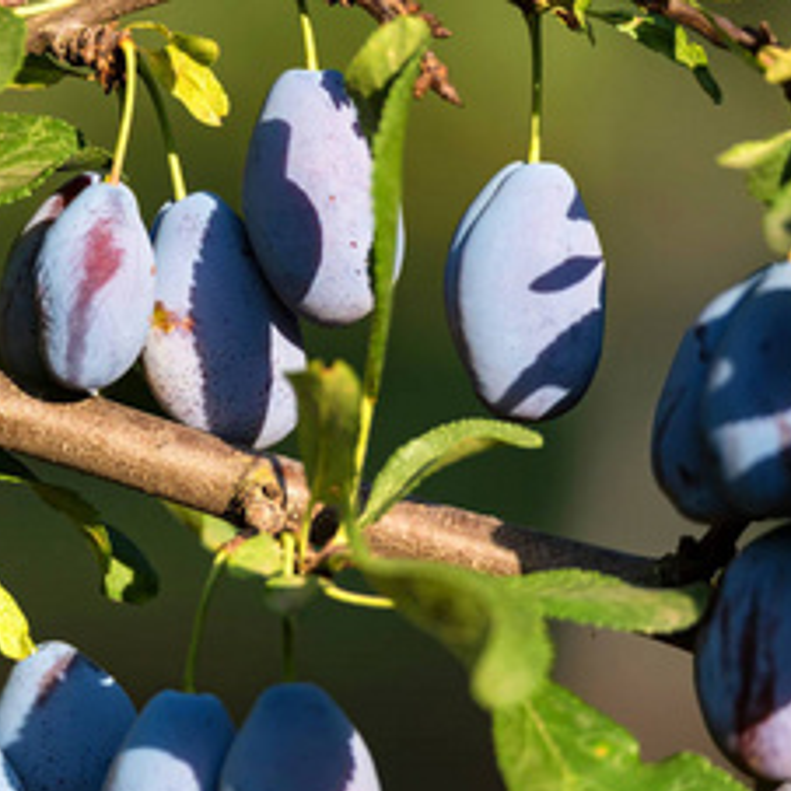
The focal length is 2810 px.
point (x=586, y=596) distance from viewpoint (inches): 17.3
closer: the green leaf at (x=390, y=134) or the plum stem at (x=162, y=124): green leaf
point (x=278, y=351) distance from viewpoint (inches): 20.0
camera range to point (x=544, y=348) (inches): 19.1
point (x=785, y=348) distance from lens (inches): 16.7
